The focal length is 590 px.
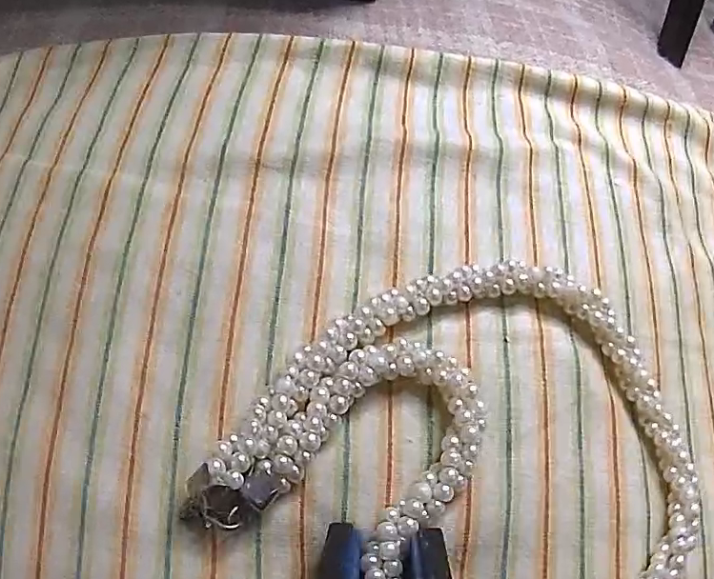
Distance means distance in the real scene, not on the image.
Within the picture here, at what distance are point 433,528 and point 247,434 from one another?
44 millimetres

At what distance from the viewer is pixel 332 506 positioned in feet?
0.378

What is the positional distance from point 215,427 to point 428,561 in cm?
5.2

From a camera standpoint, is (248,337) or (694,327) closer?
(248,337)

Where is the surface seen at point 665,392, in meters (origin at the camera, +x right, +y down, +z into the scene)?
(0.082, 0.025, 0.139)

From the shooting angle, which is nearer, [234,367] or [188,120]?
[234,367]

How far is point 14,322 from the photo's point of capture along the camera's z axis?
0.397 feet

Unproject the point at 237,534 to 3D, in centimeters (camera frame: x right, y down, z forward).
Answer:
(-2.5, 4.9, 10.9)

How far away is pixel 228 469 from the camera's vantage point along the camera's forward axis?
0.109 meters

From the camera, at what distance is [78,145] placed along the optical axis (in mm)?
145

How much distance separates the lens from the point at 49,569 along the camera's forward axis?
9.8 cm

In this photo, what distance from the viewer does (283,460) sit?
0.114 metres

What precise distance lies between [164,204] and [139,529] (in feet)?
0.255

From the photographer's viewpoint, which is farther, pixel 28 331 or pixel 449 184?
pixel 449 184

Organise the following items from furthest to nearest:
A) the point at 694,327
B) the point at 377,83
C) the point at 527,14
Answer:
the point at 527,14 > the point at 377,83 > the point at 694,327

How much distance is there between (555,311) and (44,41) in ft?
0.602

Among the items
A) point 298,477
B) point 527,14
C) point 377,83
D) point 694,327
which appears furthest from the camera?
point 527,14

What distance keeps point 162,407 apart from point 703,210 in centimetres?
17.6

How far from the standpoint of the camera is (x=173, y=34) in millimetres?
170

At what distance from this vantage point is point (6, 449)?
107mm

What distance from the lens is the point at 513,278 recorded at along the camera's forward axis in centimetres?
14.4

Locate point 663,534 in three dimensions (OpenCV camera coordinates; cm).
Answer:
(7.5, 5.7, 12.0)

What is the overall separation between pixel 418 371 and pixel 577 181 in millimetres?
82
